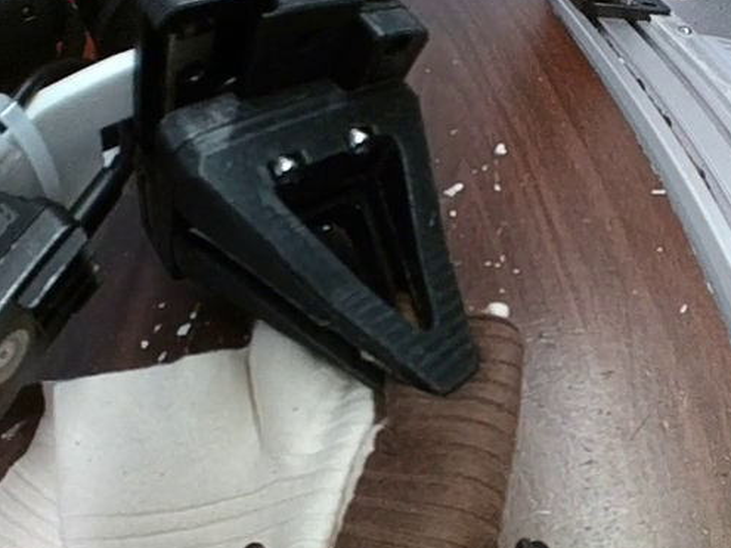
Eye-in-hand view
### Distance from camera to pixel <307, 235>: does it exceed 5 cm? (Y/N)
Y

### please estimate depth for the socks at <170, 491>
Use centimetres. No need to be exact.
12 cm

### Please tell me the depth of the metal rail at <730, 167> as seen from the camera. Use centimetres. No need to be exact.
18 cm

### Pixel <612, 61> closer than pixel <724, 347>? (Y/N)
N

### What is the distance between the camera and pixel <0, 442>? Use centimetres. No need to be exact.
13 cm

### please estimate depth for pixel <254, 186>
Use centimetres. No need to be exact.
10 cm

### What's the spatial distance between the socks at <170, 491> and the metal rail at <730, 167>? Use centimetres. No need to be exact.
25 cm

